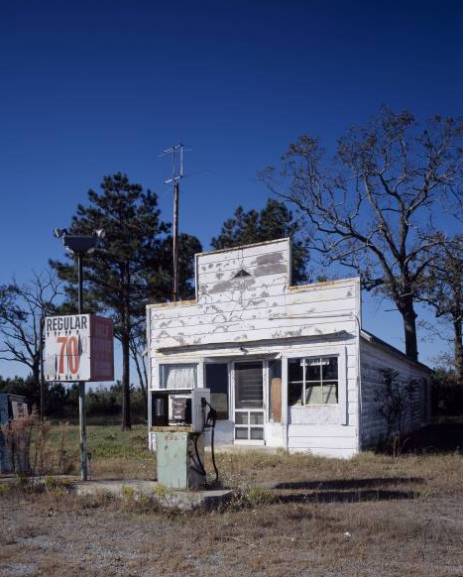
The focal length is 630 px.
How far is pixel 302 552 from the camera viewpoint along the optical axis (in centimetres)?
595

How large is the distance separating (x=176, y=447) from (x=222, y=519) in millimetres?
1533

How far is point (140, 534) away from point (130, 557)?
95 centimetres

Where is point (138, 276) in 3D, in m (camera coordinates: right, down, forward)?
(-4.60, -0.61, 31.21)

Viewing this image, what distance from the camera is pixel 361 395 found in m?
13.4

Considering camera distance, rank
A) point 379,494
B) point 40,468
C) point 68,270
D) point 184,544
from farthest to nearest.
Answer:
point 68,270 → point 40,468 → point 379,494 → point 184,544

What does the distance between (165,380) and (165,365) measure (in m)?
0.39

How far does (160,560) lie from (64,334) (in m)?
5.15

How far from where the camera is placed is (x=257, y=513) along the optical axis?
7.70 metres

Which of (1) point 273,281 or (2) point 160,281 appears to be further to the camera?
(2) point 160,281

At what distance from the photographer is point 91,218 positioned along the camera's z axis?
1227 inches

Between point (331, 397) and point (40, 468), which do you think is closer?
point (40, 468)

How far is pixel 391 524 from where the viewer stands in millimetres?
7028

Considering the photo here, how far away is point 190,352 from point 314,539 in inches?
373

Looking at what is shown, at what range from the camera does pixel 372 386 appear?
1469cm

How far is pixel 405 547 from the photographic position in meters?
6.14

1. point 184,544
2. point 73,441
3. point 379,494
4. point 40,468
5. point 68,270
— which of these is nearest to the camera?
point 184,544

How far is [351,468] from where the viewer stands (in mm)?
11950

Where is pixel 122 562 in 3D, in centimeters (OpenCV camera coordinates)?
(-99, 249, 571)

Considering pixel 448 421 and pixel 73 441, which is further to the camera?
pixel 448 421

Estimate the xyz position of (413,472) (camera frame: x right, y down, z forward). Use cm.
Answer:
(329, 332, 1141)

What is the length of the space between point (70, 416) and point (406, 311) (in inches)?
741

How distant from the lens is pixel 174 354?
15.9 metres
